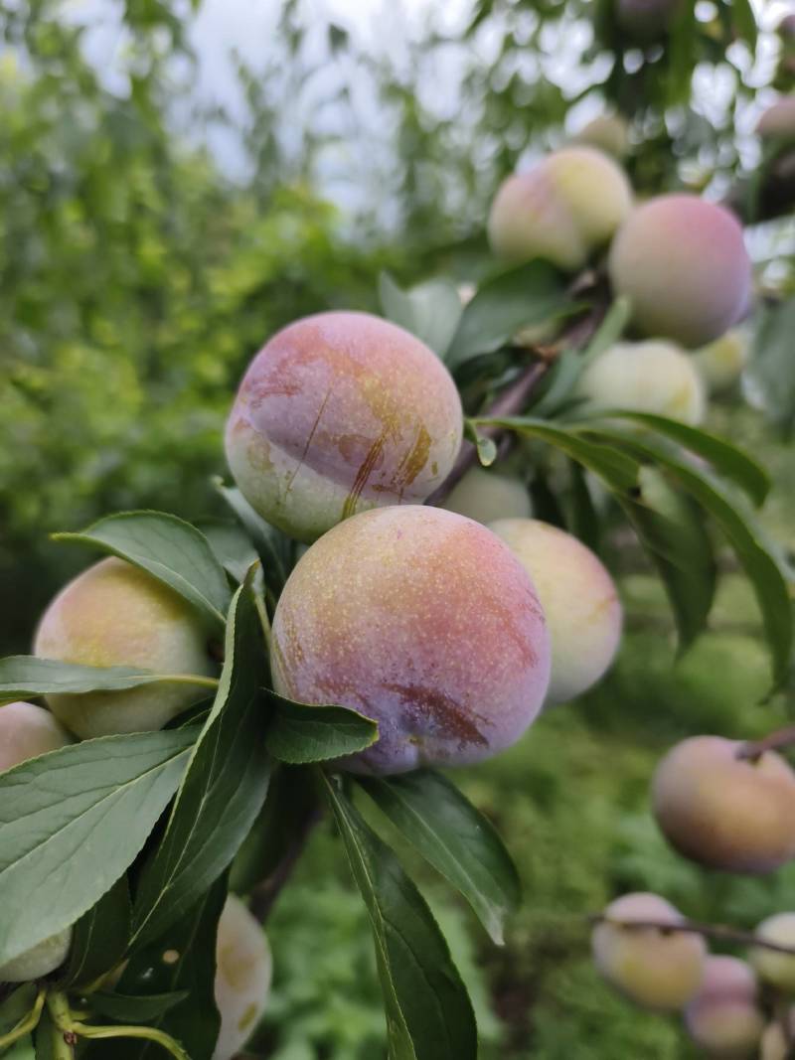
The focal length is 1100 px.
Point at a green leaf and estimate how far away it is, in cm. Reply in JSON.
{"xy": [212, 785], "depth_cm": 18.8}
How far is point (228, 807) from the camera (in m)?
0.193
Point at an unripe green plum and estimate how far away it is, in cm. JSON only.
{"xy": [415, 637], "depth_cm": 18.7}
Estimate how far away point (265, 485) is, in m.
0.218
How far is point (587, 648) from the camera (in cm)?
23.6
